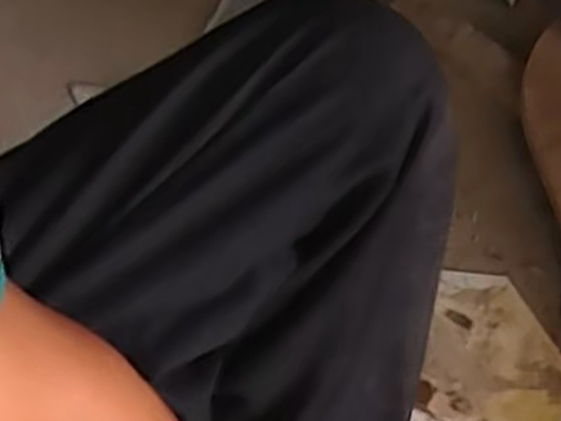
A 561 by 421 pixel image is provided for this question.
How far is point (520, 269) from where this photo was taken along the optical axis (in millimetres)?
831

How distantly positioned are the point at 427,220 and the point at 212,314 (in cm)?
12.8

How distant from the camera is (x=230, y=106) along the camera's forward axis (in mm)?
392

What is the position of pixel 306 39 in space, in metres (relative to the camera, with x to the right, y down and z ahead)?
(0.013, -0.081, 0.396)

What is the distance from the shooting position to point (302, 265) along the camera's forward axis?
41.5 centimetres

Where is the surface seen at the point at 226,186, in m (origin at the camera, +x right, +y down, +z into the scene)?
(-0.022, -0.012, 0.388)

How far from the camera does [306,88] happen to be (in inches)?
14.96

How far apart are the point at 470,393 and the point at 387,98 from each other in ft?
1.54

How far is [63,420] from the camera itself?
34.8 cm

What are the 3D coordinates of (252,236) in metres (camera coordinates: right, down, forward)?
(-0.010, 0.011, 0.391)

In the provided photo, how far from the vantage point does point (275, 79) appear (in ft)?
1.27

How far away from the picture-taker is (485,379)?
2.545ft

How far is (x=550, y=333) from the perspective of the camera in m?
0.79

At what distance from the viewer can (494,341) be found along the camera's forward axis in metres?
0.80

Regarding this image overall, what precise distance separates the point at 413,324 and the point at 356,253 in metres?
0.10

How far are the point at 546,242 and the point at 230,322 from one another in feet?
1.71

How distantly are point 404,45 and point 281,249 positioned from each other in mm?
109

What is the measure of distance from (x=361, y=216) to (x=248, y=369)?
0.11 meters
